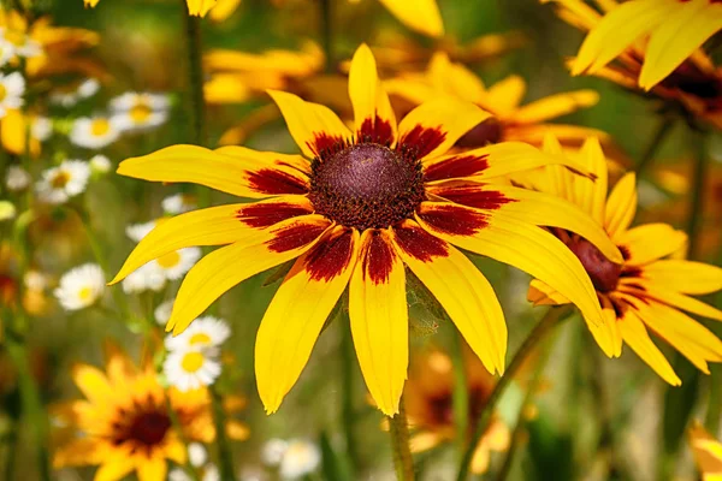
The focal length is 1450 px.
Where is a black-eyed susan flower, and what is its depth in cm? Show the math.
Position in the image: (366, 230)
Edge pixels: (153, 230), (615, 248)
Apparent span = sqrt((615 - 153)^2 + (248 - 230)^2) = 462 px
Physical span: about 8.4 cm
Distance = focal length * physical span / apparent span = 1450 * 8.4 / 462 = 26.4 cm
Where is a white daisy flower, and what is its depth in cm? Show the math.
Position in the image: (200, 334)
Edge pixels: (165, 344), (229, 327)
Apparent span = sqrt((229 - 165)^2 + (344 - 327)^2) = 66 px
Physical span: about 1.4 cm
Distance = focal length * physical span / apparent span = 1450 * 1.4 / 66 = 30.8 cm
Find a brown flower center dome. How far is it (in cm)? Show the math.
Position in the image: (366, 186)
Edge pixels: (311, 186), (422, 186)
Apparent span = 422 - 311 = 111 px
Physical span: about 2.1 cm
Distance = focal length * physical span / apparent span = 1450 * 2.1 / 111 = 27.4 cm
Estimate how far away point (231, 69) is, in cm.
40.7
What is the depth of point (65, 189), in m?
0.327
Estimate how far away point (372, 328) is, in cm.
24.6
